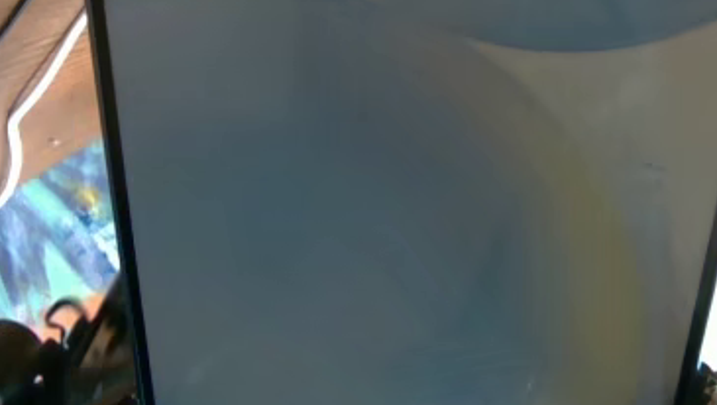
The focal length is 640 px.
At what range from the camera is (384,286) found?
84 millimetres

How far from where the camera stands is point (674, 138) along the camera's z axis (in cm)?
7.4

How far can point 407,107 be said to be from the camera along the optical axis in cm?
7.5

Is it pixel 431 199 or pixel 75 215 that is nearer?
pixel 431 199

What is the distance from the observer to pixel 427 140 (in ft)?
0.250

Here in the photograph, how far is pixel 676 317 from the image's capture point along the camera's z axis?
0.270 feet

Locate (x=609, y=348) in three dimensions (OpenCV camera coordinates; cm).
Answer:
(3.4, 2.0, 8.5)

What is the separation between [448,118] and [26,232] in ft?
3.964

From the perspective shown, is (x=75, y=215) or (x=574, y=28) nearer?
(x=574, y=28)

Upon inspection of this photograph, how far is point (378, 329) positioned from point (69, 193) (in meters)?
1.120

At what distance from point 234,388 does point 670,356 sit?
60 millimetres

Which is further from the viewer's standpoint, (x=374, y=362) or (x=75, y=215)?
(x=75, y=215)

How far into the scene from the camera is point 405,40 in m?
0.072

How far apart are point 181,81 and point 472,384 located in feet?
0.181

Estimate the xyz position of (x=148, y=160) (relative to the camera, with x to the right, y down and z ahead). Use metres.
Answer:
(-0.026, -0.005, 0.080)

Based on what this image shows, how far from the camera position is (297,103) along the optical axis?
0.248ft

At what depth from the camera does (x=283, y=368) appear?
90mm

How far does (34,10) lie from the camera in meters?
0.465

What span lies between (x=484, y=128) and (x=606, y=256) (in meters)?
0.023

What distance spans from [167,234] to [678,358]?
7.0 centimetres

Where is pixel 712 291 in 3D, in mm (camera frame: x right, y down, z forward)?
(46, 12, 81)
